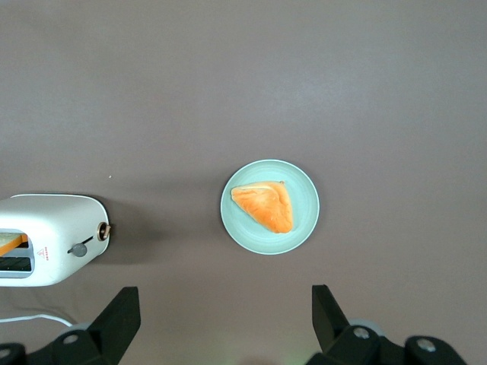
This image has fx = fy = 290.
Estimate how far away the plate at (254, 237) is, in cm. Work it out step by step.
Physical span ≈ 20.2 cm
Opposite edges: (221, 207), (319, 207)
Apparent span = 319 - 221 = 98 px
Depth = focal length * physical span / apparent span = 290 * 20.2 / 98 = 59.8 cm
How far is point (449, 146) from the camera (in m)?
0.59
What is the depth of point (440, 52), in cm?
56.0
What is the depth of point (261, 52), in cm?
57.1
